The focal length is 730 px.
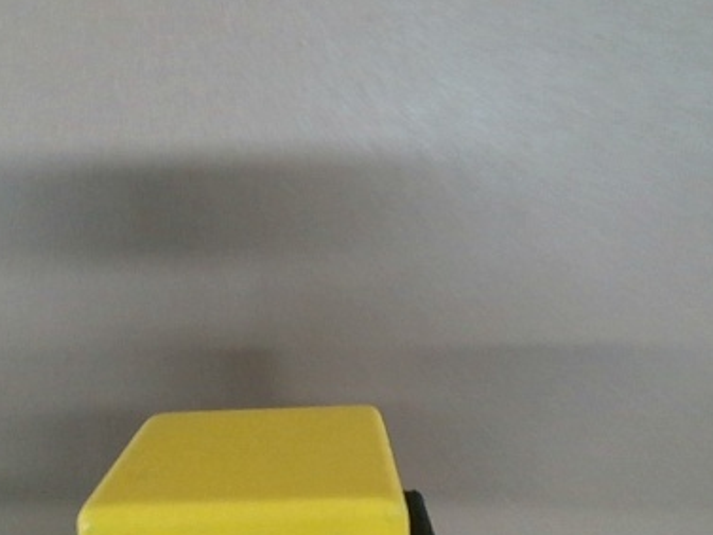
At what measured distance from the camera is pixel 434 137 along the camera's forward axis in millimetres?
221

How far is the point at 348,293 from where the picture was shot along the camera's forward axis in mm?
228

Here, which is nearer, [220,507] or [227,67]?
[220,507]

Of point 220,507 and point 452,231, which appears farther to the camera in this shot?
point 452,231

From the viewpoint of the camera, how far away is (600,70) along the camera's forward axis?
8.60 inches

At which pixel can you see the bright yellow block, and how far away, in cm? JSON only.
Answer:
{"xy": [244, 534], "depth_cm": 11.0}

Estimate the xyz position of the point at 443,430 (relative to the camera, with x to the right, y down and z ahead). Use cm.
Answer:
(2.7, 5.2, 23.5)

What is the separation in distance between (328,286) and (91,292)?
75mm

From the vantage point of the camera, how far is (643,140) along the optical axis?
0.222 meters

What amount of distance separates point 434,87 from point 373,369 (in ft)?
0.289

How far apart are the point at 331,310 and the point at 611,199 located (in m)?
0.091

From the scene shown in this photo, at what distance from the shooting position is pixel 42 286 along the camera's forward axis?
0.743ft

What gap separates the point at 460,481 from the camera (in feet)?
0.780

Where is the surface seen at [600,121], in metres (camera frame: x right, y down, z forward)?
(0.072, -0.043, 0.221)

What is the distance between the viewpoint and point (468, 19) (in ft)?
0.708

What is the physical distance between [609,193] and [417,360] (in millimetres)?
77

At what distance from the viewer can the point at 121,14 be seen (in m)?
0.214

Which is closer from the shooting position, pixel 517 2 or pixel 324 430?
pixel 324 430
